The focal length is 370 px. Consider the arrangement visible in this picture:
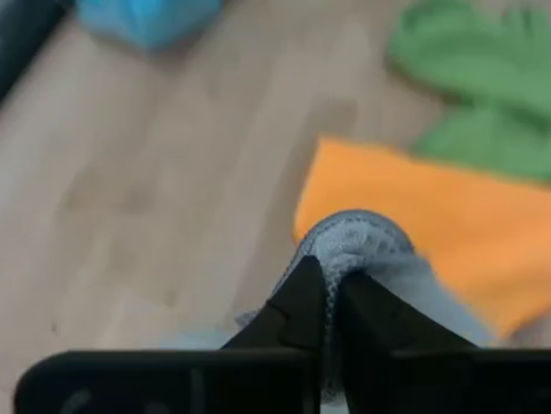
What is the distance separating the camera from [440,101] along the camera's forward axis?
382 mm

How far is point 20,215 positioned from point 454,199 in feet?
1.298

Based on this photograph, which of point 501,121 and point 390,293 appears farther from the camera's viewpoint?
point 501,121

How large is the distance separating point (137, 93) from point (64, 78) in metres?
0.082

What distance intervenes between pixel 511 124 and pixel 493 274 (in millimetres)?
159

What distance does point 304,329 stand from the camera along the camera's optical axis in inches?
2.51

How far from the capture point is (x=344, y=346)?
8.4 cm

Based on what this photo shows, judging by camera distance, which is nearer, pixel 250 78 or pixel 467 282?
pixel 467 282

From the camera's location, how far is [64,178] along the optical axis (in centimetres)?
36.1

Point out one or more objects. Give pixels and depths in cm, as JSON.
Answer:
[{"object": "grey towel", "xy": [355, 235], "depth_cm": 10.2}]

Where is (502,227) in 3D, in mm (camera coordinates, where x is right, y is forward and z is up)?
(198, 315, -18)

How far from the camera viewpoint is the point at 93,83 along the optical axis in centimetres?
40.0

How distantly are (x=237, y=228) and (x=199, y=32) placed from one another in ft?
0.774

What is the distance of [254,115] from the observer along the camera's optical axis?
0.382m

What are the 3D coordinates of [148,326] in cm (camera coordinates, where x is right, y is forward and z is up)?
(-10.5, 31.0, -9.8)

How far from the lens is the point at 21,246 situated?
33.8 centimetres

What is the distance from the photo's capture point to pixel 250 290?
318 mm

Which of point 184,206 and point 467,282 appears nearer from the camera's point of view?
point 467,282
